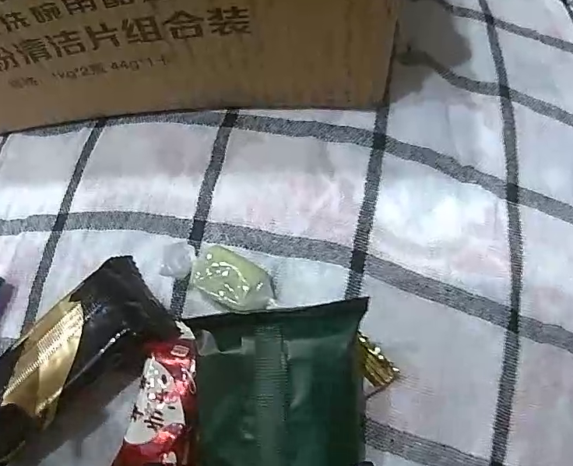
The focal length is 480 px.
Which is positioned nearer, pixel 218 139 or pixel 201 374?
pixel 201 374

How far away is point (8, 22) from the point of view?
0.139 metres

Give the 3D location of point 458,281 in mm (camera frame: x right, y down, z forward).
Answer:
(61, 15, 162)

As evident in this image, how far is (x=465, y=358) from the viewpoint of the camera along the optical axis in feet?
0.495

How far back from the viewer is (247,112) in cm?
20.0

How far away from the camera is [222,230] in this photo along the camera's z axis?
0.177 m

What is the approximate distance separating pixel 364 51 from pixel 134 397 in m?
0.145

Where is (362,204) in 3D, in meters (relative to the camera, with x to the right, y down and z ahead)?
(0.028, -0.011, 0.178)

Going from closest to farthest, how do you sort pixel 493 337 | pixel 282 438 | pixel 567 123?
pixel 282 438, pixel 493 337, pixel 567 123

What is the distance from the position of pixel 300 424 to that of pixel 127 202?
0.112m

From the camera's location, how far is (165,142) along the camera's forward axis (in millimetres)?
197

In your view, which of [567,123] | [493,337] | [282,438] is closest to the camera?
[282,438]

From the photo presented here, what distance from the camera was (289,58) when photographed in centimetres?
16.8

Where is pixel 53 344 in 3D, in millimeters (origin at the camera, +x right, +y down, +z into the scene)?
(-79, 35, 146)

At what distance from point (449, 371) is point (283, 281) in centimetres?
6.5

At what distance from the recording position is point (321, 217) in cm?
17.6

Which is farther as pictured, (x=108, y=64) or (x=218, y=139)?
(x=218, y=139)

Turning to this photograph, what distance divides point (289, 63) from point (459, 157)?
0.075 metres

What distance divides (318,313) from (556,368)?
0.092 metres

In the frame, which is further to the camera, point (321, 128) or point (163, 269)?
point (321, 128)

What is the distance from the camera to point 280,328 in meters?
0.131

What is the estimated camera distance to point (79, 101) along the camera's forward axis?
0.190 meters

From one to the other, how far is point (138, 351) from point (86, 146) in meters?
0.103
